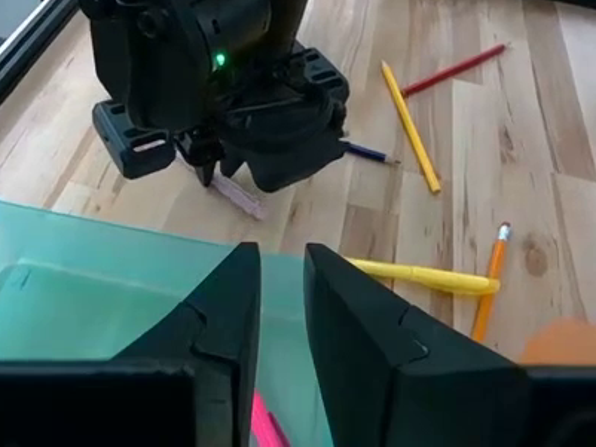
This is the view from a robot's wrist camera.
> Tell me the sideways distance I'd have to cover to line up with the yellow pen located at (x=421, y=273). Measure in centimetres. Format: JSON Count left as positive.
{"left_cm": -11.6}
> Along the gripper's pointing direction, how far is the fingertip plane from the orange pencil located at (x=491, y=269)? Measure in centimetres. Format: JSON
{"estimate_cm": 22.5}
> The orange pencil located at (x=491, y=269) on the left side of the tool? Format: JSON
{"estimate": false}
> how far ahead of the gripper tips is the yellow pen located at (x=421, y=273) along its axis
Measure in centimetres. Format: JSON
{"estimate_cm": 20.7}
